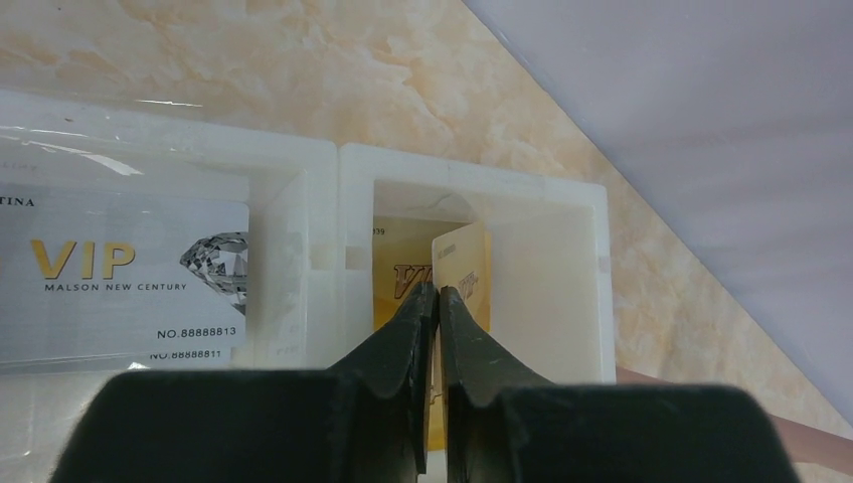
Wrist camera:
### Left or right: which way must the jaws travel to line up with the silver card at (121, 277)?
left

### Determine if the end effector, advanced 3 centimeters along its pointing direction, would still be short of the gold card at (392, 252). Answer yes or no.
yes

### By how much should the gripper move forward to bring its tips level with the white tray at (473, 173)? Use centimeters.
3.5

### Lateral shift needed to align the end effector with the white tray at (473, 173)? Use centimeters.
right 1.4

